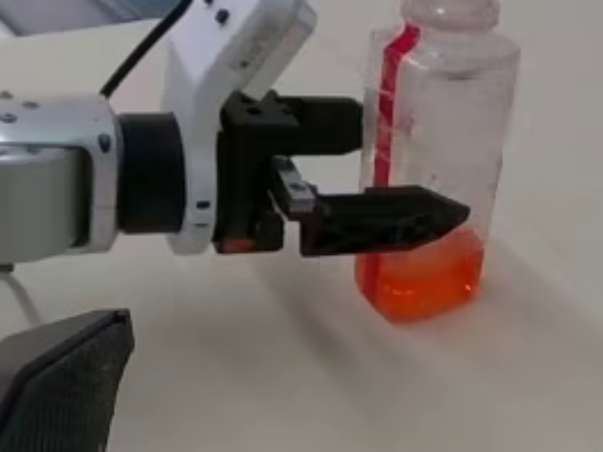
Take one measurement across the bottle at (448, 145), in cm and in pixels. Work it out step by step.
Actual size ≈ 6.1 cm
Endpoints: (366, 133), (501, 153)
Size in pixels = √((501 - 366)² + (153 - 133)²) = 136 px
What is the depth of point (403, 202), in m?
0.38
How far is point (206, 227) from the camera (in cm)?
36.7
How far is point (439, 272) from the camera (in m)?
0.42
